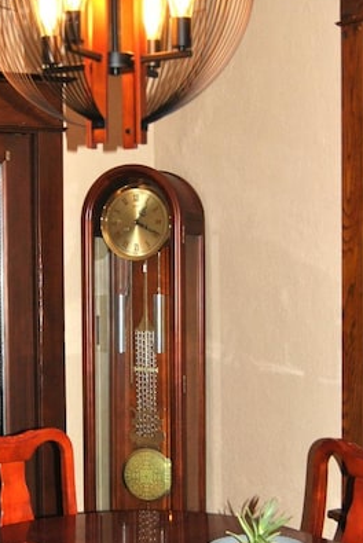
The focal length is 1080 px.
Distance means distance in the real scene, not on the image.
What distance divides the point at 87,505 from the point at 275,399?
3.03ft

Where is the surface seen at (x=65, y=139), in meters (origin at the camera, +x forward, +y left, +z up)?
(4.55, 0.49, 0.55)

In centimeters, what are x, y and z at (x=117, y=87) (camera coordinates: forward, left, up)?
(438, 26, 74)

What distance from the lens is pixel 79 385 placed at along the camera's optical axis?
4578 millimetres

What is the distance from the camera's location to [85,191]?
4629mm

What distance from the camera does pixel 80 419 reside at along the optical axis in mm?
4593

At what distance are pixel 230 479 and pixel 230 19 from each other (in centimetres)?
228

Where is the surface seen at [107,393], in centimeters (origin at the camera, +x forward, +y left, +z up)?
(427, 29, -49)

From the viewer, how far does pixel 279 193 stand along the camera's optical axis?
13.2 feet

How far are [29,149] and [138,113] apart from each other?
2.41 meters

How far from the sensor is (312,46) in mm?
3883

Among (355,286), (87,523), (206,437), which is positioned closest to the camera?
(87,523)

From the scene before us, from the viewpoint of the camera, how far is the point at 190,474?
163 inches

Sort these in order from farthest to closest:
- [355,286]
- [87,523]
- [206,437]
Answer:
[206,437] → [355,286] → [87,523]

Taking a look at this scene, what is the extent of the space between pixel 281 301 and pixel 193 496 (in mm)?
839

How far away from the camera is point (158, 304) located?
13.6ft

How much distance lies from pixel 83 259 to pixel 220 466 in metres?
1.00

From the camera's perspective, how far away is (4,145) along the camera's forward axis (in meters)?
4.43

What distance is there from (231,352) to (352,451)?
1.40m

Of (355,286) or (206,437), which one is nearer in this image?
(355,286)

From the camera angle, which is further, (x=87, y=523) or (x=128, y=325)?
(x=128, y=325)

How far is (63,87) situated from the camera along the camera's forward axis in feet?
7.73
